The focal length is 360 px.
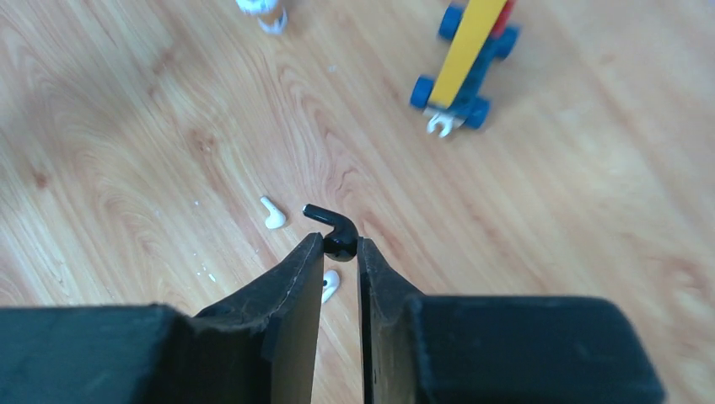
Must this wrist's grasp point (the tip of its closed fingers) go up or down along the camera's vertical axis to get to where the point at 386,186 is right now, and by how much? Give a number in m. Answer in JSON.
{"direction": "up", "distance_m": 0.030}

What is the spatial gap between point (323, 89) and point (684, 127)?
306 millimetres

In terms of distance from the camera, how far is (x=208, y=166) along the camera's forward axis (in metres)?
0.335

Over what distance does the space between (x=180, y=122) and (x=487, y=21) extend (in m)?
0.279

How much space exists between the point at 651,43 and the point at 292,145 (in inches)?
12.52

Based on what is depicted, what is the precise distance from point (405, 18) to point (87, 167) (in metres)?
0.331

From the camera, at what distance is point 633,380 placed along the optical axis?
0.098ft

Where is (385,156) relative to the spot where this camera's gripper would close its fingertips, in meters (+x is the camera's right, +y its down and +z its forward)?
(0.034, -0.057, 0.171)

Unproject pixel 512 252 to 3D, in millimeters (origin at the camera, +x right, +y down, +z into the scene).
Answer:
(135, 45, 308)

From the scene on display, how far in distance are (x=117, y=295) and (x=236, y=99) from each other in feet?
0.713

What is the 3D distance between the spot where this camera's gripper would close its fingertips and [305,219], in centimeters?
18.0

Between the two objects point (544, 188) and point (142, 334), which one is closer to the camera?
point (142, 334)

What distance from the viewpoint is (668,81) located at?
0.299m

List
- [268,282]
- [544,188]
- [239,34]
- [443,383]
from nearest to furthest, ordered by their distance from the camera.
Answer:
[443,383] < [268,282] < [544,188] < [239,34]

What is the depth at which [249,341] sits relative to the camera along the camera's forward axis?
0.047 metres

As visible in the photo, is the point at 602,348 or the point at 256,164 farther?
the point at 256,164

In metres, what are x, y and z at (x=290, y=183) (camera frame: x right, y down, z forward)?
(-0.057, -0.015, 0.328)

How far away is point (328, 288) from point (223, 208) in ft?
0.398

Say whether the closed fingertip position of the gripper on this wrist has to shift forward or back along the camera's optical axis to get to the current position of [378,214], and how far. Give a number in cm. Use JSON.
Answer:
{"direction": "forward", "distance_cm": 17.0}

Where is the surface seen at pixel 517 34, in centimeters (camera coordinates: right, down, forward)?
(13.1, -13.2, 28.7)

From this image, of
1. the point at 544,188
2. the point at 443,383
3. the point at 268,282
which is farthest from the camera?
the point at 544,188

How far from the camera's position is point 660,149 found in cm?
29.9

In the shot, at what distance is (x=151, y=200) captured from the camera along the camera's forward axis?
0.340m

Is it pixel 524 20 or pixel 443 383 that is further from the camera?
pixel 524 20

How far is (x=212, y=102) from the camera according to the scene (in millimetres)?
337

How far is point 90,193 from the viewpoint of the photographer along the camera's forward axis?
0.346m

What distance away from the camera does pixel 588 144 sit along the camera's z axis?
0.304 m
